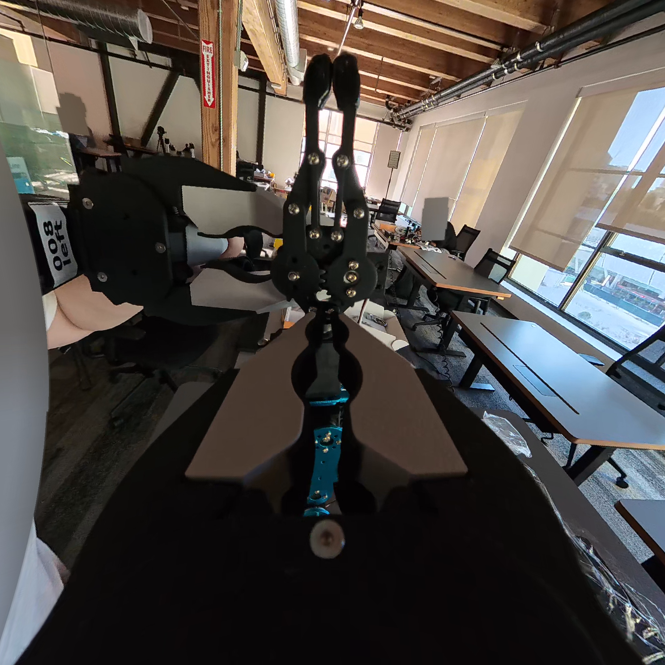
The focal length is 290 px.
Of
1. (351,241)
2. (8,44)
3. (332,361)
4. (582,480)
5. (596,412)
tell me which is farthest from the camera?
(8,44)

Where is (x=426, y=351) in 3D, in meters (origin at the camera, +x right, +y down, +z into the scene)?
(0.960, 0.198, 2.963)

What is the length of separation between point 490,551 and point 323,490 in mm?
168

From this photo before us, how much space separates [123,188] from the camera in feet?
0.51

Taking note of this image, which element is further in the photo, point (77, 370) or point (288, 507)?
point (77, 370)

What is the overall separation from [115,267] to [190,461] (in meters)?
0.16

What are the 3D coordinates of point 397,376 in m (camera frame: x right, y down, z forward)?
(0.020, 0.014, 0.091)

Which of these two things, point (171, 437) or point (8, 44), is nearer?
point (171, 437)

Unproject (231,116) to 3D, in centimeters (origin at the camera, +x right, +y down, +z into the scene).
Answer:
(-96.1, -205.0, 280.4)

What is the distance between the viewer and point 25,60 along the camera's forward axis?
2.39m

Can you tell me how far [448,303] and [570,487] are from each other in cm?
240.8

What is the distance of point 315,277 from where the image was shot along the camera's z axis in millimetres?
145

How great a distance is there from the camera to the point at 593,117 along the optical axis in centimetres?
355.4

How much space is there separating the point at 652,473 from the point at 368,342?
10.600ft

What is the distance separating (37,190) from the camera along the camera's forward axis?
2.62 metres

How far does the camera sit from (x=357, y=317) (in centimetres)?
163.9

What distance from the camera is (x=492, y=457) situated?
6.7 centimetres

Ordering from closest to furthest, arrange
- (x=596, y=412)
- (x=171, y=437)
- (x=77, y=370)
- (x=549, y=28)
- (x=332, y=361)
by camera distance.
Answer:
(x=171, y=437) → (x=332, y=361) → (x=596, y=412) → (x=77, y=370) → (x=549, y=28)

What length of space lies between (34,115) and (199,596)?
4003mm

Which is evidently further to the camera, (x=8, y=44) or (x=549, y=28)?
(x=549, y=28)

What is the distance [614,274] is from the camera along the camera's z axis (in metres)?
3.28

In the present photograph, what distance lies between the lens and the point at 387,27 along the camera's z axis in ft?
13.22
